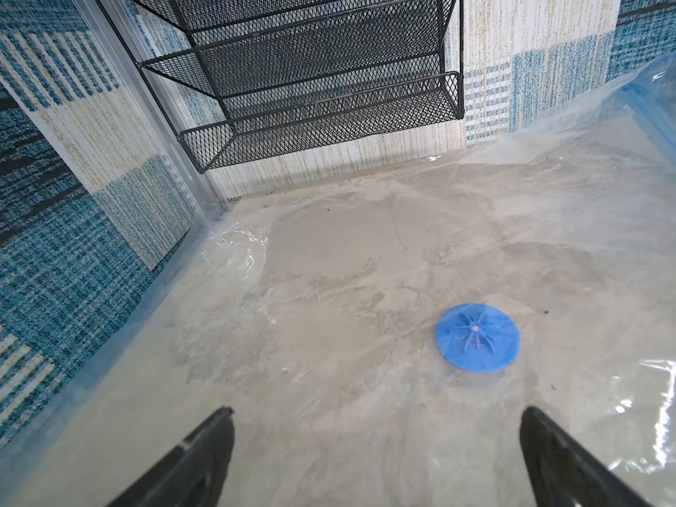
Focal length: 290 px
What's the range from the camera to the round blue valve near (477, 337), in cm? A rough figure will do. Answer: Maybe 19 cm.
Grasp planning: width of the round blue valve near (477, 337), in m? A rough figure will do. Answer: 0.05 m
